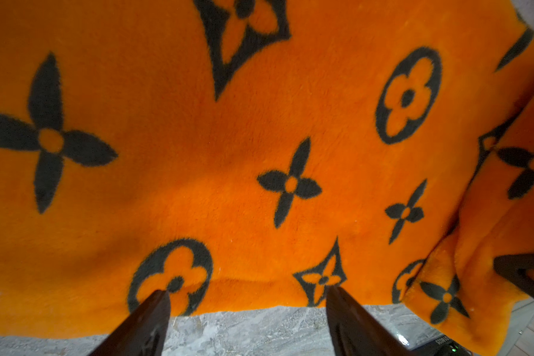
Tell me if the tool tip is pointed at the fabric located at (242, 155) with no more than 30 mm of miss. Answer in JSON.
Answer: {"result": false}
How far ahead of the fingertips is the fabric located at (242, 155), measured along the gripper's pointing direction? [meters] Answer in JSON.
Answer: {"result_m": 0.050}
